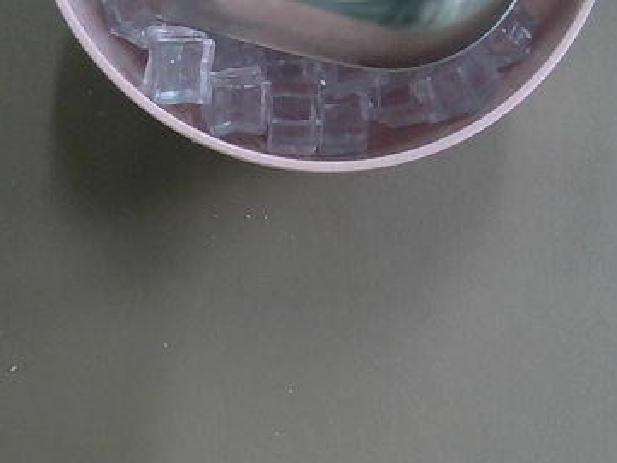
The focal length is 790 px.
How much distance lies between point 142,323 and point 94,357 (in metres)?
0.03

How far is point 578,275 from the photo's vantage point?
37.2 cm

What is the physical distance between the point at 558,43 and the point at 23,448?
0.27m

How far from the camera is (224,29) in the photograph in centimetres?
29.3

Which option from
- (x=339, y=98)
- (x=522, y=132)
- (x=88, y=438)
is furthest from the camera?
(x=522, y=132)

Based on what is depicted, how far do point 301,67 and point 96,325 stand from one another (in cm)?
14.5

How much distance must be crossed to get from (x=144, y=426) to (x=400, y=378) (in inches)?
4.66

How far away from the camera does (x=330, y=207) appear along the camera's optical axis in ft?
1.20

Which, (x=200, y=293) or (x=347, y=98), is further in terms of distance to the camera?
(x=200, y=293)

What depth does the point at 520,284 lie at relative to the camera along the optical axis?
369 mm

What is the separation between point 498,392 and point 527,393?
1.4 centimetres

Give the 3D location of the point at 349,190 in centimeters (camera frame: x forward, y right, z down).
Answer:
(36.6, 1.9, -1.9)

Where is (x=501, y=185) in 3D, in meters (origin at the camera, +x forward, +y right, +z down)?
(0.373, 0.089, -0.021)

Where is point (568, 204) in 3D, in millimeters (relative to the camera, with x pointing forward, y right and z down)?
(375, 120, -12)

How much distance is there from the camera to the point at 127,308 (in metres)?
0.35

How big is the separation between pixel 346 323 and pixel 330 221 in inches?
1.87

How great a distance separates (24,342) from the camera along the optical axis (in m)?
0.35

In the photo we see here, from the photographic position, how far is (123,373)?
0.35 meters

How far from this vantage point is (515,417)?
1.187 feet

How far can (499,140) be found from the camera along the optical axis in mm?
375

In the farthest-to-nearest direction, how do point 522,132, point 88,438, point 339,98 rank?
point 522,132 > point 88,438 > point 339,98

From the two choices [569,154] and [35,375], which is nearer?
[35,375]
